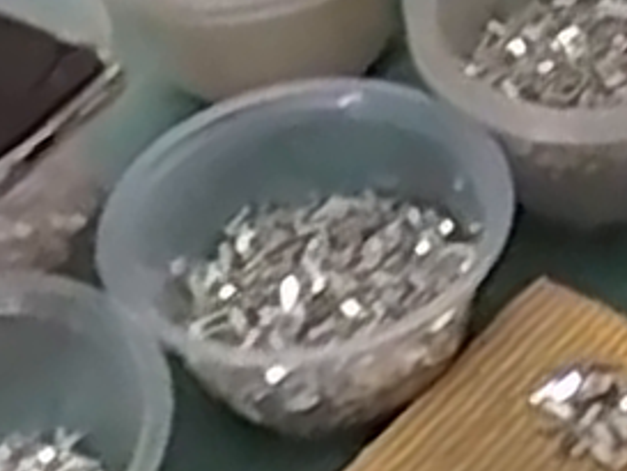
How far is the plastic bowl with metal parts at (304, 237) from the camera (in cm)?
51.3
